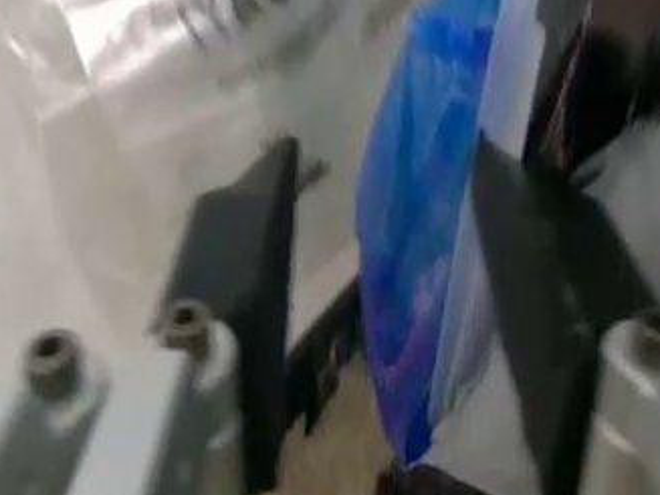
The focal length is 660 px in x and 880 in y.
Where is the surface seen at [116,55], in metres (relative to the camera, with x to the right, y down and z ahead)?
(-0.099, -0.067, 0.300)

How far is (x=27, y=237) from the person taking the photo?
0.358m

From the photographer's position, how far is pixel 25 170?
345mm

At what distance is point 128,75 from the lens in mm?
303

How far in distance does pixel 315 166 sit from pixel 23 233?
16.2cm

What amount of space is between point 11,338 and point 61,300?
0.030 m

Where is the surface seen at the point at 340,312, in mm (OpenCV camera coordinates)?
(9, 41, 561)

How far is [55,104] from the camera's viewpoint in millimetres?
308

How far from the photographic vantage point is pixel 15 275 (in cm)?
35.9

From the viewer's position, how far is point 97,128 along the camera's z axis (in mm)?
312

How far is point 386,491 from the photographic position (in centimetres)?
50.6

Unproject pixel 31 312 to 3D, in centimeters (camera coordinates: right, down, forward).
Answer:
(-16.9, 2.7, 37.2)

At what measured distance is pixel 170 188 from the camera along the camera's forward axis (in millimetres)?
325

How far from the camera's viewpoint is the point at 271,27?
0.307 meters
